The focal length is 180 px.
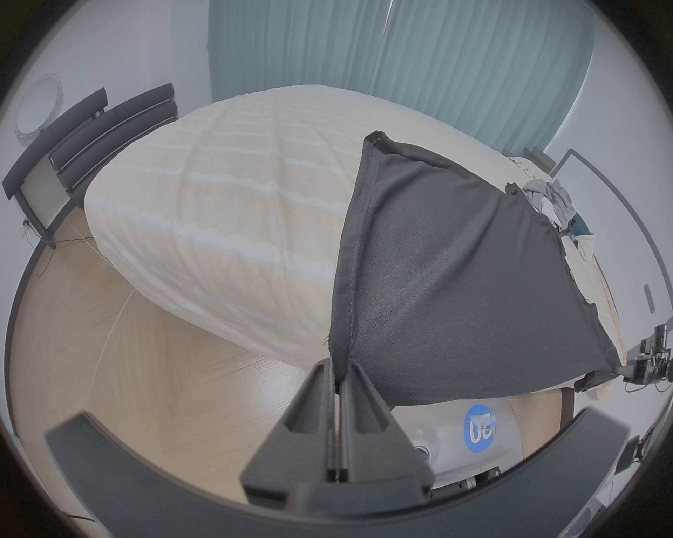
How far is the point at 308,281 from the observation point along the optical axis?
14.6 centimetres

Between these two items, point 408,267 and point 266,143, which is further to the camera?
point 266,143

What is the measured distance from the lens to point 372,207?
17.2cm

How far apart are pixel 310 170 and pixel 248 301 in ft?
0.57

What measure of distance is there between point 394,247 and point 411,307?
55 mm

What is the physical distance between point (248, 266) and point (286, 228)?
0.05 metres

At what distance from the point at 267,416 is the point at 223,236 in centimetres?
48.6

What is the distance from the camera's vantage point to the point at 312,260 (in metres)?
0.15

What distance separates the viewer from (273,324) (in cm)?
18.1

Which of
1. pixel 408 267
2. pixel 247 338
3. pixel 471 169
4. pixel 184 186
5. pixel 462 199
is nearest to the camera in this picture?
pixel 408 267

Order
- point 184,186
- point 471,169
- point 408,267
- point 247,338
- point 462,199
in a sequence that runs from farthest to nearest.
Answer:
point 471,169 > point 247,338 > point 462,199 > point 184,186 > point 408,267

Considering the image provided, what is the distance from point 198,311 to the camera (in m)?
0.23

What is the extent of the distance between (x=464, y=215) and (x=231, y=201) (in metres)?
0.28

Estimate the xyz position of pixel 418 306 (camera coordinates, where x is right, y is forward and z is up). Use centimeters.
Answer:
(6.2, 12.9, -2.8)

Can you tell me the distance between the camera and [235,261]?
0.15 metres

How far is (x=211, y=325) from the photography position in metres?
0.26

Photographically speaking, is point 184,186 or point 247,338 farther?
point 247,338

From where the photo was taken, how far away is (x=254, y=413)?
38.0 cm

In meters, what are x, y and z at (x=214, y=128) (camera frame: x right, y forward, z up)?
(-0.244, 0.266, 0.284)

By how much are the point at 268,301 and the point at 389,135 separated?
465mm

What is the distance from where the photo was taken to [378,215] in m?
0.17

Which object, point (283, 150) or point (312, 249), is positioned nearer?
point (312, 249)

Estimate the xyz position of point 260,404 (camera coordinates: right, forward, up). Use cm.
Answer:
(-20.1, 39.5, -36.0)
